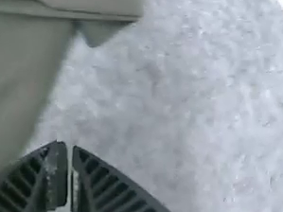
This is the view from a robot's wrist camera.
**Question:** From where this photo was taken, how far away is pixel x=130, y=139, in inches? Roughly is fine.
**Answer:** 8

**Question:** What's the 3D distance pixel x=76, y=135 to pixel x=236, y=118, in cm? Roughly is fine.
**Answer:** 9

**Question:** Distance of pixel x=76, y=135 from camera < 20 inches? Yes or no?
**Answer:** Yes

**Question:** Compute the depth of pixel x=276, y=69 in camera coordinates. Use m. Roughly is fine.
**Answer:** 0.25

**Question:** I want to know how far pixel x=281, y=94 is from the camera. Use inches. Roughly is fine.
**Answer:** 10

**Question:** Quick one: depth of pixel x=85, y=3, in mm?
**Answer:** 170

